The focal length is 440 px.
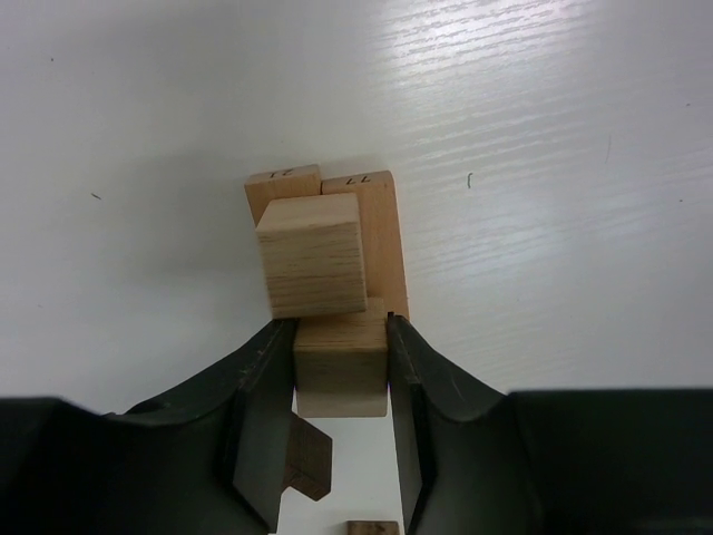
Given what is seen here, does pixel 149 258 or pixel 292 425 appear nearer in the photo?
pixel 149 258

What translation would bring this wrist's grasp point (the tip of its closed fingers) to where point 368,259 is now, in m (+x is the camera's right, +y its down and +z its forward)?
(0.009, -0.022, 0.009)

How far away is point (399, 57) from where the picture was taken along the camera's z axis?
0.462 ft

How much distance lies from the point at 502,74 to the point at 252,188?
92mm

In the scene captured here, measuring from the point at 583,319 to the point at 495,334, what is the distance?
0.126ft

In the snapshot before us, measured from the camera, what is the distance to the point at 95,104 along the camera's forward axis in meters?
0.14

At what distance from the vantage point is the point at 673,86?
147 millimetres

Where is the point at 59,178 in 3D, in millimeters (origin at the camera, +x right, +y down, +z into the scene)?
(-108, -32, 155)

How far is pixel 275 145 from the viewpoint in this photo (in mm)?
152

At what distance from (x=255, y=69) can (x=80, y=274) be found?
0.349 feet

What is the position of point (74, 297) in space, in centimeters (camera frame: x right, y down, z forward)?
(-11.7, 1.2, 17.6)

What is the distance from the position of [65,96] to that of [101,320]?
0.09 metres

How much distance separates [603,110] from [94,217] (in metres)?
0.19

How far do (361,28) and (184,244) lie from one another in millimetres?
100

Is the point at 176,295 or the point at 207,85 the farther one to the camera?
the point at 176,295

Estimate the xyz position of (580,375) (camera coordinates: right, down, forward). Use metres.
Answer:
(0.102, 0.050, 0.201)

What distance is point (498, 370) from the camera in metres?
0.20

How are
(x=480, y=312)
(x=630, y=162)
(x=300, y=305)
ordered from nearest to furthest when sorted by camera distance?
(x=300, y=305) < (x=630, y=162) < (x=480, y=312)

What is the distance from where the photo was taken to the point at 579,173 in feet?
0.52

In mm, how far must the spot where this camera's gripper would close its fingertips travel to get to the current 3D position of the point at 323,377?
22

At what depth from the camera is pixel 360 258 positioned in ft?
0.42

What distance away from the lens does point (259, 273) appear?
17.4 cm

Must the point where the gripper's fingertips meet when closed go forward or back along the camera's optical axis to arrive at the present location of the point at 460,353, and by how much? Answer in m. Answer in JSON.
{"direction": "forward", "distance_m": 0.044}

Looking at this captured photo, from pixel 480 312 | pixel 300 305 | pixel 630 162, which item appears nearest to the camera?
pixel 300 305

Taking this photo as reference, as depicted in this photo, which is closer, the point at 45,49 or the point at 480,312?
the point at 45,49

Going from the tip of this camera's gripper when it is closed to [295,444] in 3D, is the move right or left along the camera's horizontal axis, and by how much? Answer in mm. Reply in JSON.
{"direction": "left", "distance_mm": 22}

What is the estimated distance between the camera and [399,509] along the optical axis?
23.9cm
